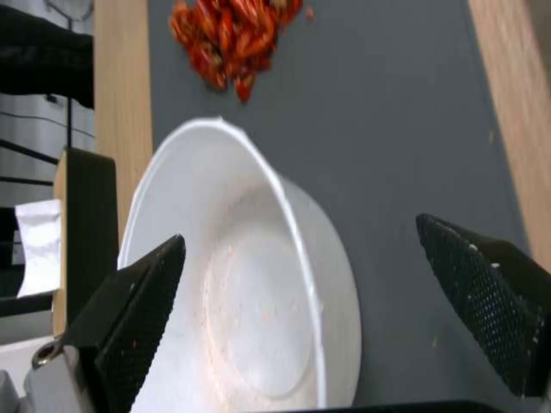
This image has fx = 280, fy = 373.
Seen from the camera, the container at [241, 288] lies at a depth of 0.296 meters.
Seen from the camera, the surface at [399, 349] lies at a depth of 0.205 meters.
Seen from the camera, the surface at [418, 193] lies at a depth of 0.197 meters.
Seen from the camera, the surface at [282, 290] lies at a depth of 0.266 meters.
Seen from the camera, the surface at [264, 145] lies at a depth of 0.285 meters.
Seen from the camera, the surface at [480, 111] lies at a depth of 0.177 meters.
